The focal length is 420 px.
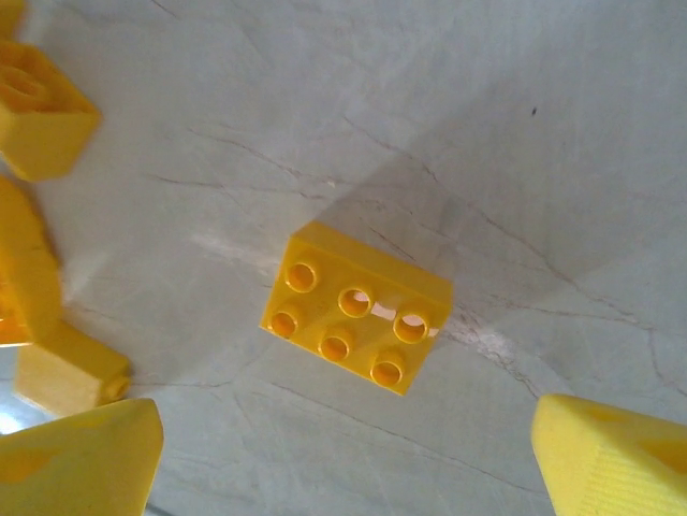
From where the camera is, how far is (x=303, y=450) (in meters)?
0.164

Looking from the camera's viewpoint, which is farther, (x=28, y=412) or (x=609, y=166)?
(x=28, y=412)

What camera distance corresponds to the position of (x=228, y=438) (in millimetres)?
172

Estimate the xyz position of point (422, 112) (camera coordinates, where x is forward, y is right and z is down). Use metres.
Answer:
(0.114, 0.023, -0.040)

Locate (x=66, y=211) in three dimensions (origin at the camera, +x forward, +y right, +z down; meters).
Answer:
(0.156, -0.102, -0.018)

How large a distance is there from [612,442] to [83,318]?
182mm

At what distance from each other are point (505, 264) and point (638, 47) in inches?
2.39

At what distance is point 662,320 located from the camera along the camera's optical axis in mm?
115

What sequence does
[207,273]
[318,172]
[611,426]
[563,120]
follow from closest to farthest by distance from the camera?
[611,426], [563,120], [318,172], [207,273]

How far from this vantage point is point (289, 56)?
11.9 cm

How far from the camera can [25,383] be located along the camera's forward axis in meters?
0.170

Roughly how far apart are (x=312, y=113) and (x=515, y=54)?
0.055 metres

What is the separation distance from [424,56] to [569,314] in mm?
83

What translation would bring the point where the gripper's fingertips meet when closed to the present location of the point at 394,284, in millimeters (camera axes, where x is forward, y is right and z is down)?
(18, 13, -29)

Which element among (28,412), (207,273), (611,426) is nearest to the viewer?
(611,426)

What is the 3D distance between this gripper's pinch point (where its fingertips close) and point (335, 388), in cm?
5.9

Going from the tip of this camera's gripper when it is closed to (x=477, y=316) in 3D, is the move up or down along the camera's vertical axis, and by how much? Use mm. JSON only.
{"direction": "up", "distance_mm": 18}

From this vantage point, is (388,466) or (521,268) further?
(388,466)

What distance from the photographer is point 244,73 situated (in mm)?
124

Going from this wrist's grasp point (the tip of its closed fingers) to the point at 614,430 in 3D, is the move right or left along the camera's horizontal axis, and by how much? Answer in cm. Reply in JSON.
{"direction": "right", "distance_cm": 4.6}

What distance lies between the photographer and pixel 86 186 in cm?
15.1

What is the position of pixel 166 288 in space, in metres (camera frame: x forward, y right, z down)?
(0.156, -0.064, 0.011)

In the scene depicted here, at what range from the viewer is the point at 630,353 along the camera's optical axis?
0.120 meters

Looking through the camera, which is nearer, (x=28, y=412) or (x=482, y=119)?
(x=482, y=119)

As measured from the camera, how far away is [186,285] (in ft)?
0.502

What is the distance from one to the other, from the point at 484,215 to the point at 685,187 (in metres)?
0.048

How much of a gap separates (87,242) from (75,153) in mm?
34
